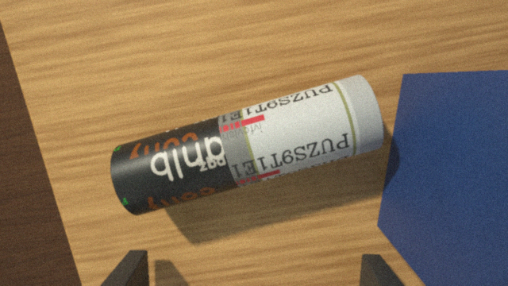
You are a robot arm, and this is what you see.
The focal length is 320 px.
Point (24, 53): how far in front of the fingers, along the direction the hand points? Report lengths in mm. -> 8 mm
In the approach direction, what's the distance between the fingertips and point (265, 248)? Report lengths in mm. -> 7 mm
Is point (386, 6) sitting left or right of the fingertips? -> right
